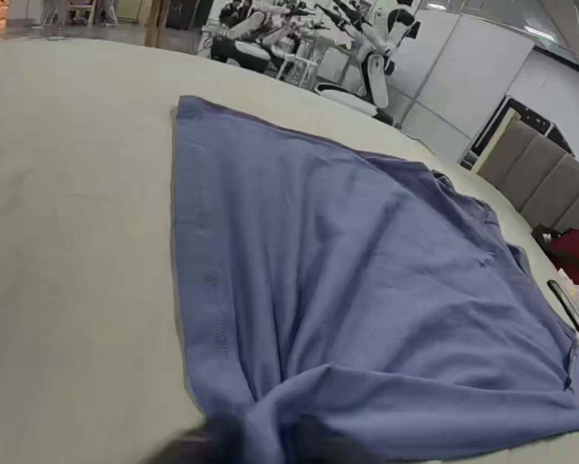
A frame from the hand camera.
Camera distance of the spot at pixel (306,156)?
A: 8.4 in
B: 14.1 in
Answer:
B
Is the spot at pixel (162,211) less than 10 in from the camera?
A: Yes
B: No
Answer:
A
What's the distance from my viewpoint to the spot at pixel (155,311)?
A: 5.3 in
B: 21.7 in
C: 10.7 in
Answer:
A
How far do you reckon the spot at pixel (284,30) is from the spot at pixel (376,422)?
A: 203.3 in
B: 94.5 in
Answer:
A
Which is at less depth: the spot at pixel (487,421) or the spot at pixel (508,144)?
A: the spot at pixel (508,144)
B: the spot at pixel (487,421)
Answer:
B
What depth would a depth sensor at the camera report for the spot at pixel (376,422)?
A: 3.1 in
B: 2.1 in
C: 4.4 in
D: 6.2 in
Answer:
C
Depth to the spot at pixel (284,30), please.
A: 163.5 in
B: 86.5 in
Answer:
A
